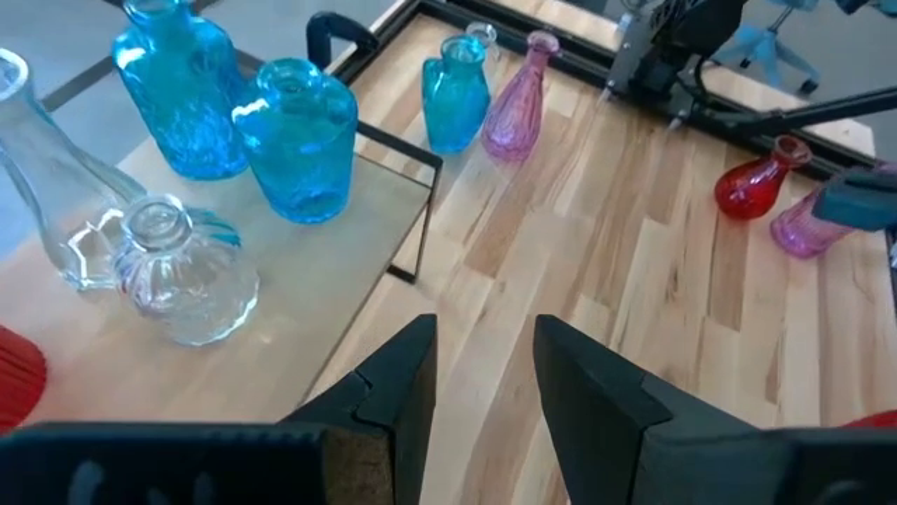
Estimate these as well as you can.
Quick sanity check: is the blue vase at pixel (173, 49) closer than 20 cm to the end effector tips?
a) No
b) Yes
a

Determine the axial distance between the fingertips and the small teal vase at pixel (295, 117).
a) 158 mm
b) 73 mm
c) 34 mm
a

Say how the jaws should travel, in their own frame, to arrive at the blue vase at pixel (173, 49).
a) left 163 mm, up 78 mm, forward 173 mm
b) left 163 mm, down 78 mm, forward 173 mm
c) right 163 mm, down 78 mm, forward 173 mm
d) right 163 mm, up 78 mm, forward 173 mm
a

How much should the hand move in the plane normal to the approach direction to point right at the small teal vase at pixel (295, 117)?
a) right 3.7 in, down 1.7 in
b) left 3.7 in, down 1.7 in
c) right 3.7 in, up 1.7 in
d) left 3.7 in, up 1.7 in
d

